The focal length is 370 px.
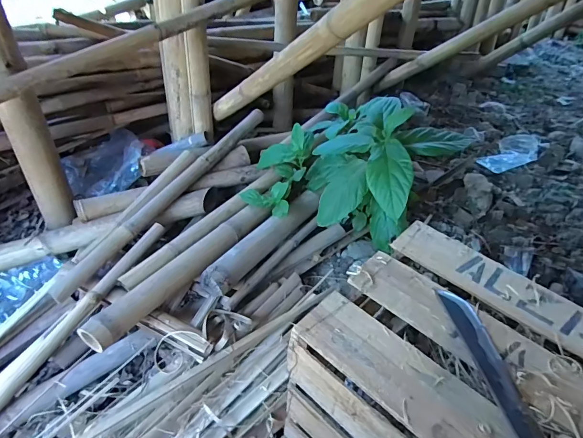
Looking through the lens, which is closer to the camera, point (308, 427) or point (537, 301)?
point (537, 301)

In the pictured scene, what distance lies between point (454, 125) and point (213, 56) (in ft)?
3.850

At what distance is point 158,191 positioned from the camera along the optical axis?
1073 millimetres

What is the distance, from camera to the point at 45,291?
37.57 inches

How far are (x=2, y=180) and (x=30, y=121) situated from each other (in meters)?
0.481

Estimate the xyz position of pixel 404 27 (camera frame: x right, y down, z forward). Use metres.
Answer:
(0.592, -1.008, 1.948)

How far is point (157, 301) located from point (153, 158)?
0.504m

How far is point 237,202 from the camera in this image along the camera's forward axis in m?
1.099

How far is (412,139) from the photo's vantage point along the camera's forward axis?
1024mm

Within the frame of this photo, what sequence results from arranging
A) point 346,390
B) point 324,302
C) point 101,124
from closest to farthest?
point 346,390 < point 324,302 < point 101,124

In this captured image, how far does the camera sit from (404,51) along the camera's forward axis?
164.7 cm

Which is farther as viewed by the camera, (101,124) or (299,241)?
(101,124)

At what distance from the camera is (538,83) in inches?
89.91

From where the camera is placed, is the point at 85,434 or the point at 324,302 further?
the point at 85,434

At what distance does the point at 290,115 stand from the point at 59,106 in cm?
89.6

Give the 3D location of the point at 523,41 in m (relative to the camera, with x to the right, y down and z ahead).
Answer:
(1.263, -0.967, 2.015)

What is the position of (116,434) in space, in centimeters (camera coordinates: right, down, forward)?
(-34.0, 42.0, 72.1)

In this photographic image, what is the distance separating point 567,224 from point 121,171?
1.549m

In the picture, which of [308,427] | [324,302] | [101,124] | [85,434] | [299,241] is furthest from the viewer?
[101,124]

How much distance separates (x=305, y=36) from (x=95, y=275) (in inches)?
30.59

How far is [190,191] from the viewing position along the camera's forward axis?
115.3 cm

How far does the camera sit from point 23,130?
3.275 feet

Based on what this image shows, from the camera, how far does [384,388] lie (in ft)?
1.467
